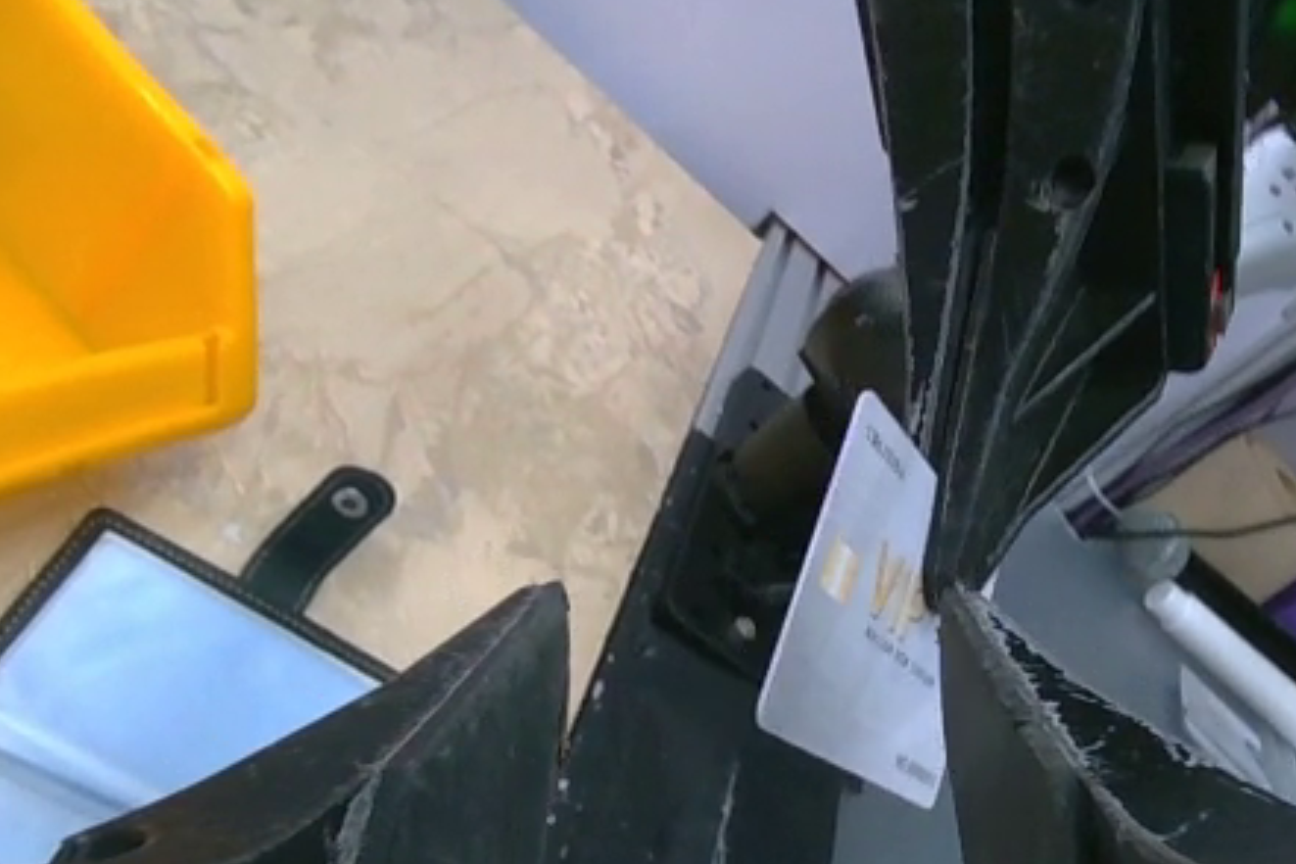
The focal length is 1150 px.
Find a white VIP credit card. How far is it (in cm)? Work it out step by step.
Pixel: (847, 695)
Opposite edges: (841, 768), (934, 477)
Span in the image = √((934 − 841)² + (768 − 477)²) = 305 px
Actual span ≈ 5.3 cm
Distance = focal length × actual span ÷ span in the image = 1150 × 5.3 ÷ 305 = 20.0 cm
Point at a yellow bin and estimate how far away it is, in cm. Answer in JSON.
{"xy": [51, 301], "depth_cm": 32.9}
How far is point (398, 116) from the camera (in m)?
0.530
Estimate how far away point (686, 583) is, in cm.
45.9
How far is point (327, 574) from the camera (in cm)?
34.1
